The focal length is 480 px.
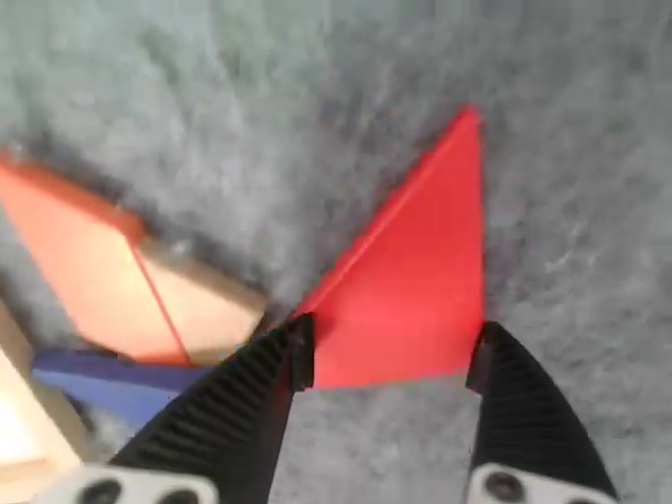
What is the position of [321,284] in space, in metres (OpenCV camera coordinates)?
(-0.002, 0.010, 0.122)

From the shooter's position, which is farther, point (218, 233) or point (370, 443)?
point (370, 443)

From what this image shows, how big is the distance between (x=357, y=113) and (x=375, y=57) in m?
0.012

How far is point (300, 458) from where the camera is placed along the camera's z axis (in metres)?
0.154

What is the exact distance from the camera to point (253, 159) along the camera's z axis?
0.354ft

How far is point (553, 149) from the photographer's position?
104 mm

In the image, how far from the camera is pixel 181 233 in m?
0.118

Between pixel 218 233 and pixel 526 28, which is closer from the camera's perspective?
pixel 526 28

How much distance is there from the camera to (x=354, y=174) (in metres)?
0.108

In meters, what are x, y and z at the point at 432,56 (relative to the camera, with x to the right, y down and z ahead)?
(0.020, -0.038, 0.096)

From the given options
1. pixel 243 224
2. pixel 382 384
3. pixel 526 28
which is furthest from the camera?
pixel 382 384

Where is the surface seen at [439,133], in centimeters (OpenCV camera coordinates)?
(2.4, -2.4, 10.3)

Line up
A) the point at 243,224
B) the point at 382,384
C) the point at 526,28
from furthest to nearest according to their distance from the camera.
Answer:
the point at 382,384
the point at 243,224
the point at 526,28

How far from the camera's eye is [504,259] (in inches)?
4.58

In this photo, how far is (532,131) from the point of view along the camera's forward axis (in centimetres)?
10.2

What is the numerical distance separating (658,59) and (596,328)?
0.216 feet

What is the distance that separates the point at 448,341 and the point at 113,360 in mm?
93

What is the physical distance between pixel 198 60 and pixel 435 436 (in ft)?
0.402

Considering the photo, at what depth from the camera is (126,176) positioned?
11.2cm

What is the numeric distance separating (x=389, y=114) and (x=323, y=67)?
17 mm

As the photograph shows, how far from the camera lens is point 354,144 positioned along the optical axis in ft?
0.345

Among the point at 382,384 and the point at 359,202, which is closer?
the point at 359,202

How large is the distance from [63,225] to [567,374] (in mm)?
136
